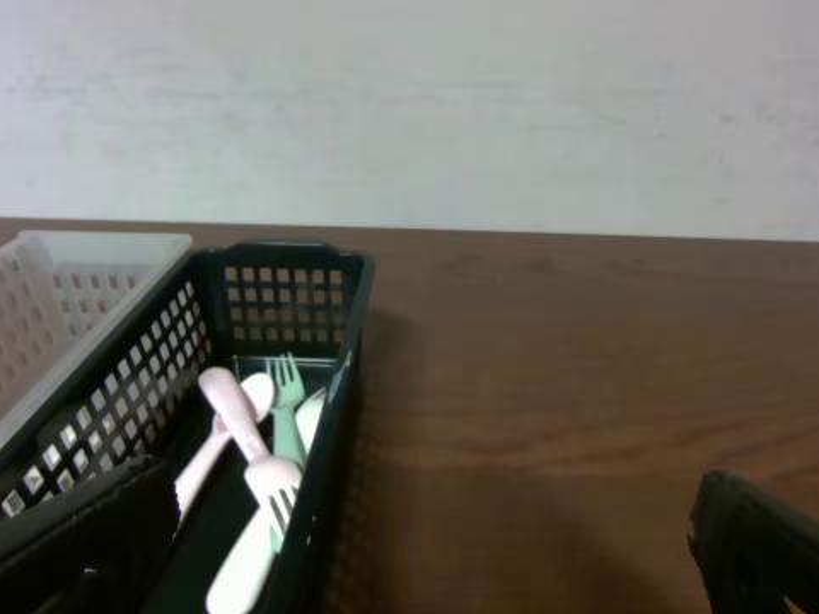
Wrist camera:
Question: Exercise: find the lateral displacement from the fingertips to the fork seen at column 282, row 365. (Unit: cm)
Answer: The lateral offset of the fork seen at column 282, row 365 from the gripper fingertips is 10.3 centimeters left.

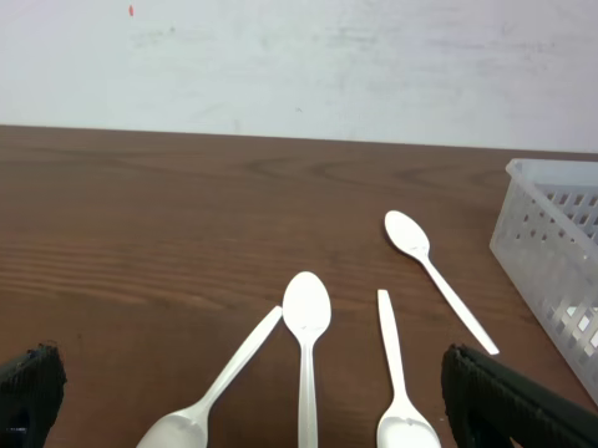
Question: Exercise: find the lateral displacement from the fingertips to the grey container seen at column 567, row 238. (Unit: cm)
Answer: The lateral offset of the grey container seen at column 567, row 238 from the gripper fingertips is 22.2 centimeters right.

